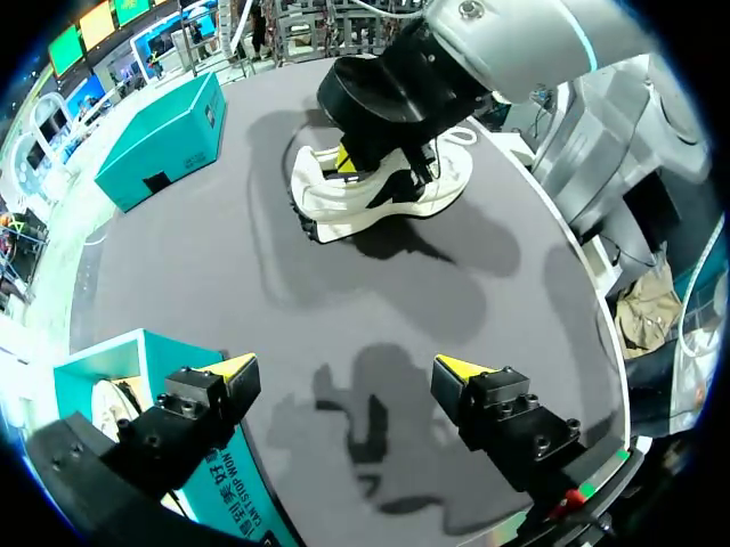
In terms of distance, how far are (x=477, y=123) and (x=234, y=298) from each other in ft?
2.170

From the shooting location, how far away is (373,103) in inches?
4.70

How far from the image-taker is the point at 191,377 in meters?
0.064

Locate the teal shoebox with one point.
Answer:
(217, 455)

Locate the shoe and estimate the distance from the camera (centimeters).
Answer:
(378, 193), 27.9 centimeters

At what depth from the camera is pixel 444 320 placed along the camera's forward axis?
28.1 centimetres

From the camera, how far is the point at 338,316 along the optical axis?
11.25 inches

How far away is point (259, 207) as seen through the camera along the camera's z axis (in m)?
0.355

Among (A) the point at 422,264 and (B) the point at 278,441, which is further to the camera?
(A) the point at 422,264

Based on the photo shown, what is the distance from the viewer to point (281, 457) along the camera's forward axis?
213 mm

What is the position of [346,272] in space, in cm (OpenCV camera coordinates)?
(-1.4, 0.0, 30.8)

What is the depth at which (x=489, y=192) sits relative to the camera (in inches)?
14.62

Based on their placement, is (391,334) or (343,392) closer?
(343,392)

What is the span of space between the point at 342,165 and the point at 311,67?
77.2cm

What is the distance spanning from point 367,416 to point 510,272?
0.910 feet

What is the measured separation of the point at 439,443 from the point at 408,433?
0.042m

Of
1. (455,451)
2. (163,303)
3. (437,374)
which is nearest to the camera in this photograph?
(437,374)

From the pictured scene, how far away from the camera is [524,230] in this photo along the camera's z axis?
338 millimetres

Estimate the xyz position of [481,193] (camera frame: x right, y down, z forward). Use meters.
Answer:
(0.219, -0.141, 0.369)
